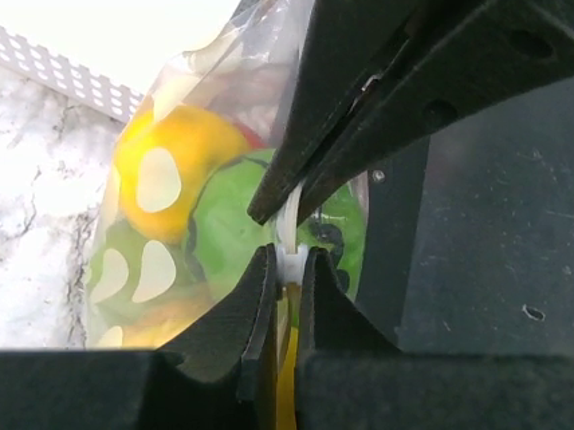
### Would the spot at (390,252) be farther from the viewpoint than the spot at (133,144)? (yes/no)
Yes

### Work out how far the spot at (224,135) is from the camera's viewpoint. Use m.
Approx. 0.212 metres

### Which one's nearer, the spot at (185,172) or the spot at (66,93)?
The spot at (185,172)

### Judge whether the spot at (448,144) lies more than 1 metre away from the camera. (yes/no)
No

